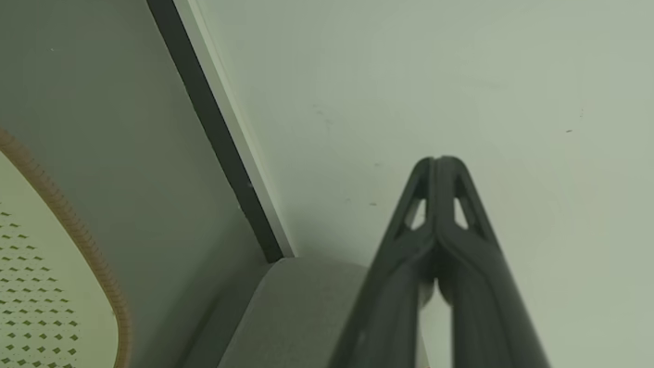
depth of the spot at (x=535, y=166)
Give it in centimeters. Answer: About 63.3 cm
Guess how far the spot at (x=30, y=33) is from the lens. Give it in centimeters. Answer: About 56.2 cm
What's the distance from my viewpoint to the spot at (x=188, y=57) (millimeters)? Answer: About 714 mm
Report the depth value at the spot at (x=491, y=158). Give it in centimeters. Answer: About 66.4 cm
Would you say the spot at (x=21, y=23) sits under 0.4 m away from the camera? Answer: No
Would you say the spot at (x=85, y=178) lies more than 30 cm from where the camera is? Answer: Yes
